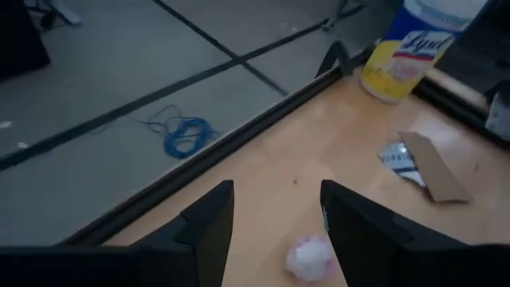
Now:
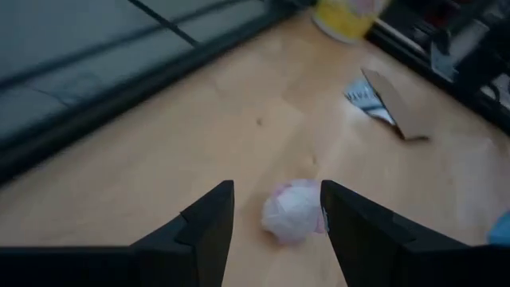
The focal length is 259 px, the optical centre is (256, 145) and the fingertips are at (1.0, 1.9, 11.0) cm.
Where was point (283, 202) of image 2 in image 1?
[299, 254]
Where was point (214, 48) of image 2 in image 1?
[268, 120]
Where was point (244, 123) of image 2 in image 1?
[281, 183]
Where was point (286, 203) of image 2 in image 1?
[301, 254]
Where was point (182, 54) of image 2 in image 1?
[244, 128]
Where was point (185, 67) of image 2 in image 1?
[244, 138]
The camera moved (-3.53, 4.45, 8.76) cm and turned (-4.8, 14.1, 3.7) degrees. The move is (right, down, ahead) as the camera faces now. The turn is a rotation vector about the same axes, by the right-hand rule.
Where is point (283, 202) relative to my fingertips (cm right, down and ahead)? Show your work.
Match in image 1: (299, 254)
Lens distortion: small
Corrected for the turn = (299, 254) rotated by (4.8, -14.1, -3.7) degrees = (240, 227)
Shift in x = 240 - 283 = -43 px
Pixels from centre = 240 - 256 = -16 px
Depth = (focal length * move right - pixels from centre * move ahead) / shift = (259 * (-3.53) - (-16) * 8.76) / (-43) = (-914.27 - (-140.16)) / (-43) = -774.11 / (-43) = 18.0 cm
Right of the camera = (x - centre x) * depth / focal length = (283 - 256) * 18.0 / 259 = 1.9 cm
Down from the camera = (y - centre y) * depth / focal length = (202 - 145) * 18.0 / 259 = 4.0 cm
Offset = (right, down, depth) - fingertips = (1.9, 4.0, 18.0) - (1.0, 1.9, 11.0) = (0.9, 2.1, 7.0) cm
Between the fingers? no
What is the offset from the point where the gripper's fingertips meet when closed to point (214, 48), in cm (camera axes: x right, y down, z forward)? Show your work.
Match in image 1: (268, 120)
Lens distortion: small
Corrected for the turn = (268, 120) rotated by (4.8, -14.1, -3.7) degrees = (201, 98)
Shift in y = 98 - 48 = 50 px
Pixels from centre = 98 - 145 = -47 px
Depth = (focal length * move down - pixels from centre * move ahead) / shift = (259 * 4.45 - (-47) * 8.76) / 50 = (1152.55 - (-411.72)) / 50 = 1564.27 / 50 = 31.3 cm
Right of the camera = (x - centre x) * depth / focal length = (214 - 256) * 31.3 / 259 = -5.1 cm
Down from the camera = (y - centre y) * depth / focal length = (48 - 145) * 31.3 / 259 = -11.7 cm
Offset = (right, down, depth) - fingertips = (-5.1, -11.7, 31.3) - (1.0, 1.9, 11.0) = (-6.1, -13.6, 20.3) cm
Between the fingers? no
